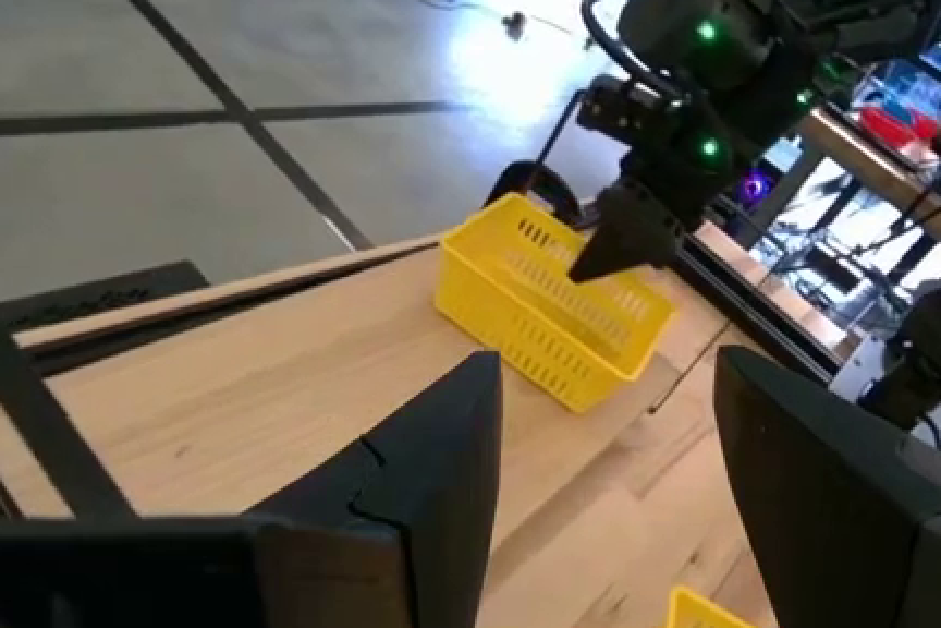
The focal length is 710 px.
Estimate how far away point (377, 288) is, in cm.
49.9
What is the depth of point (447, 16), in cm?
387.0
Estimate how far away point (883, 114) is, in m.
2.052
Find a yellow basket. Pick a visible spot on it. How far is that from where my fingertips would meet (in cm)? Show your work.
Where the fingertips would meet: pixel (608, 382), depth ~ 11.0 cm
Yellow basket: pixel (543, 323), depth ~ 46.6 cm
Ahead = object depth - fingertip depth = 46.6 - 11.0 = 35.6 cm
Right of the fingertips ~ -1.0 cm
Down from the fingertips ~ 2.4 cm
Distance = sqrt(ahead**2 + right**2 + down**2) = sqrt(35.6**2 + (-1.0)**2 + 2.4**2) = 35.7 cm
